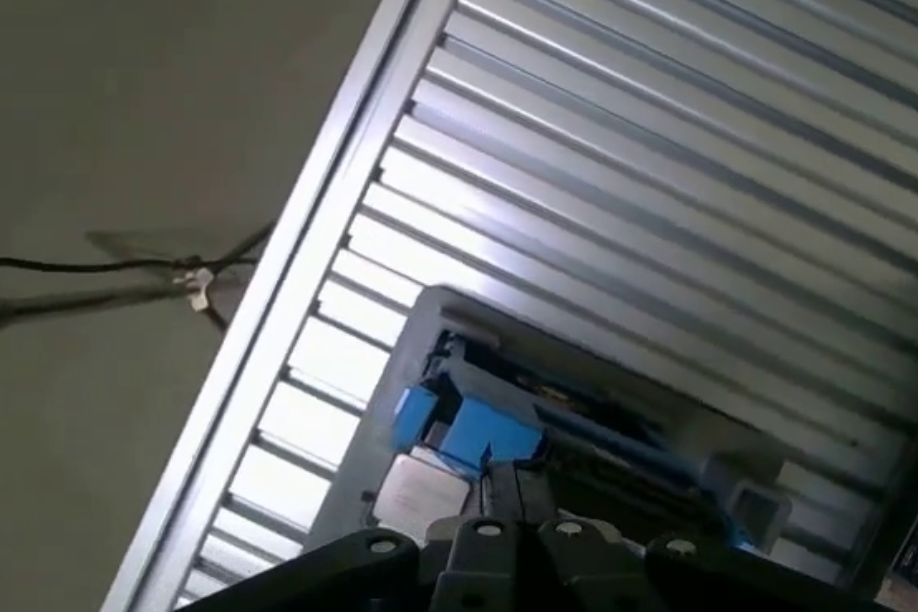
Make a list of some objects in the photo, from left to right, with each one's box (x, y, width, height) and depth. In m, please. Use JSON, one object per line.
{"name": "blue plastic part", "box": [393, 386, 44, 67], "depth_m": 0.200}
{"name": "blue plastic part", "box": [439, 398, 105, 78], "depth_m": 0.200}

